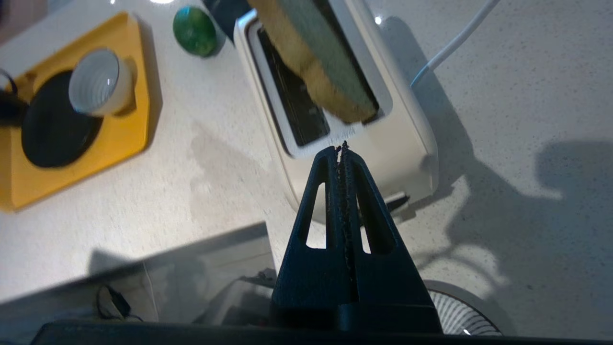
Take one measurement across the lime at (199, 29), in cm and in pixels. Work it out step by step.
Real span ~ 6.8 cm
Edge pixels: (182, 48), (211, 18)
Apparent span = sqrt((211 - 182)**2 + (48 - 18)**2) = 42 px
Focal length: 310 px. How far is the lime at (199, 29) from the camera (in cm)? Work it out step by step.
Distance = focal length * real span / apparent span = 310 * 6.8 / 42 = 50.2 cm
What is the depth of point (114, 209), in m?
0.534
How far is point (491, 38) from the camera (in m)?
0.379
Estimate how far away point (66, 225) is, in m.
0.565
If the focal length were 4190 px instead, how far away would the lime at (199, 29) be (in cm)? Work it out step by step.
Distance = focal length * real span / apparent span = 4190 * 6.8 / 42 = 678.4 cm
